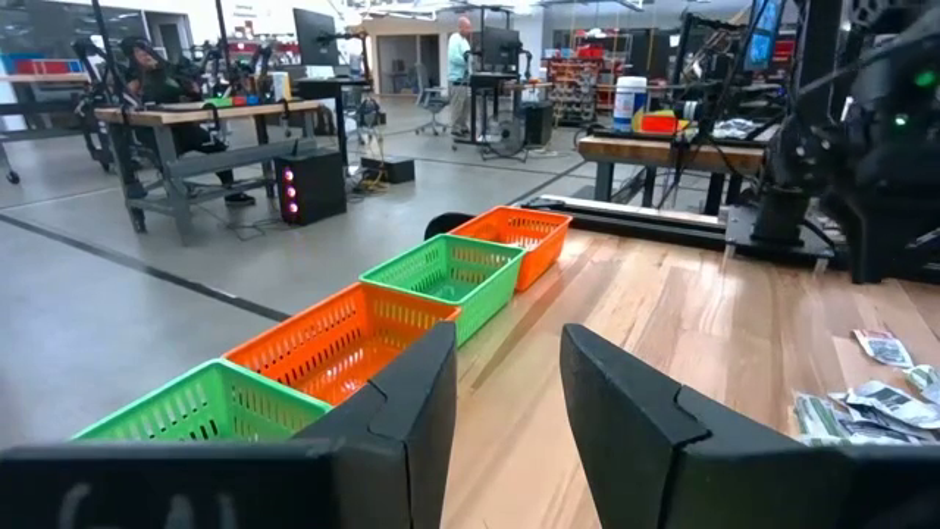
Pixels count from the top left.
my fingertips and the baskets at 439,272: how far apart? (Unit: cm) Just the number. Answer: 45.0
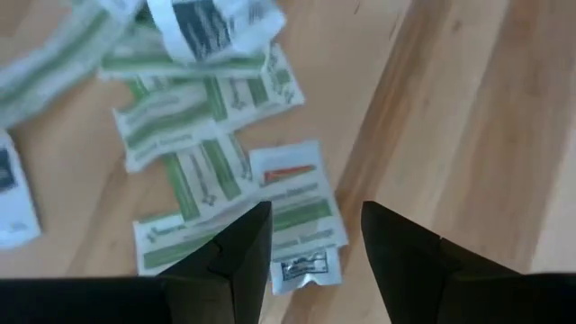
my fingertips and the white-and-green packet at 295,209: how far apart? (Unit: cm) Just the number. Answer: 2.1
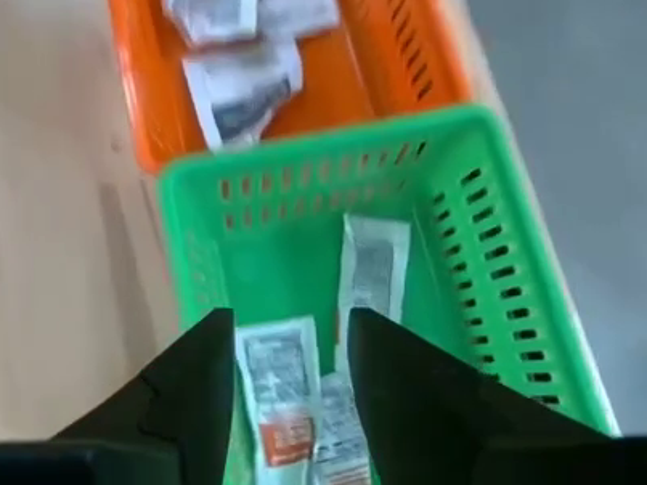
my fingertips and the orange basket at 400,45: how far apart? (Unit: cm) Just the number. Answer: 14.1
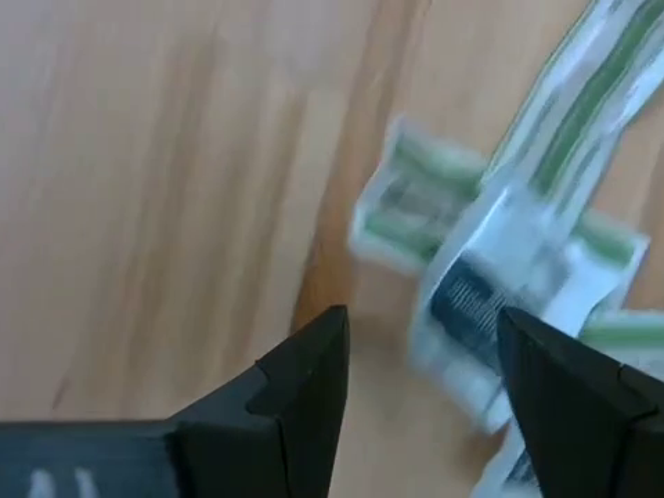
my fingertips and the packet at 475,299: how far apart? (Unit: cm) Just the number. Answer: 1.5
